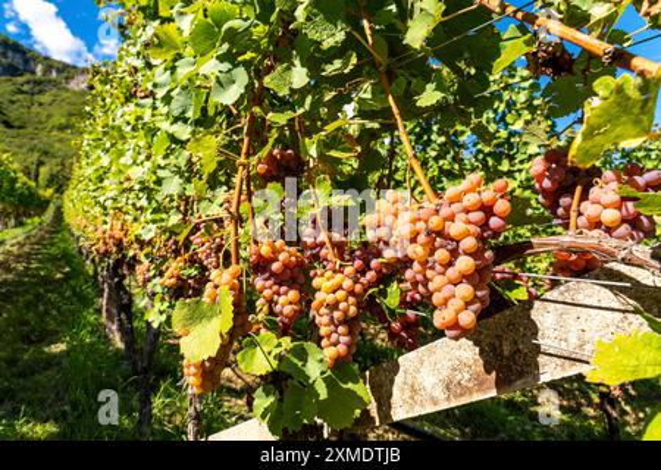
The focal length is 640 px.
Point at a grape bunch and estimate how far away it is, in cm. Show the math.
Position in the image: (444, 248)
Edges: (447, 335), (448, 188)
Span in the image = √((448 − 447)² + (335 − 188)²) = 147 px
Real span ≈ 15.2 cm
Depth = focal length × real span ÷ span in the image = 640 × 15.2 ÷ 147 = 66.2 cm
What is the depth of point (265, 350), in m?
0.830
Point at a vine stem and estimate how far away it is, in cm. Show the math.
Position in the image: (397, 112)
Edges: (362, 9), (431, 201)
Span in the image = √((431 − 362)² + (201 − 9)²) = 204 px
Real span ≈ 21.3 cm
Depth = focal length × real span ÷ span in the image = 640 × 21.3 ÷ 204 = 66.8 cm
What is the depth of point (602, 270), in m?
0.679
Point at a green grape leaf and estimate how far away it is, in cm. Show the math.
Position in the image: (203, 325)
Edges: (184, 356), (226, 288)
Span in the image = √((226 − 184)² + (356 − 288)²) = 80 px
Real span ≈ 9.6 cm
Depth = focal length × real span ÷ span in the image = 640 × 9.6 ÷ 80 = 76.8 cm
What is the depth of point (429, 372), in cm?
83.4
